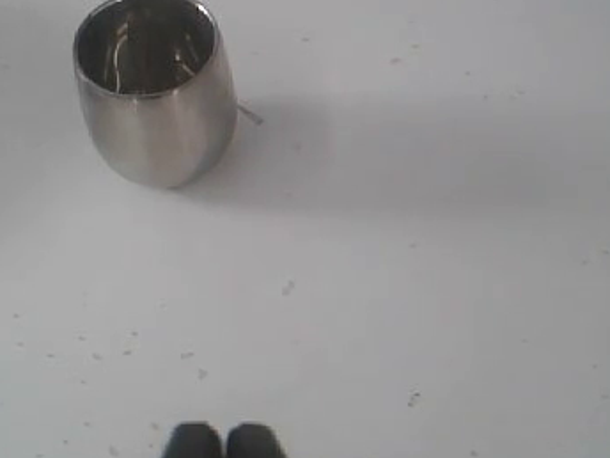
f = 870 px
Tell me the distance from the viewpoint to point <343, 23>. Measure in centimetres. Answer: 51.4 cm
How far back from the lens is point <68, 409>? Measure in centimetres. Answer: 37.6 cm
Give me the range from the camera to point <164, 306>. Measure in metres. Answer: 0.406 m
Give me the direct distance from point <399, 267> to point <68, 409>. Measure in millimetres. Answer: 167 mm
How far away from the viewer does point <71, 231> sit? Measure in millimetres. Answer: 429 mm
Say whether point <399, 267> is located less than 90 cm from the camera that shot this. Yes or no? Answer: Yes
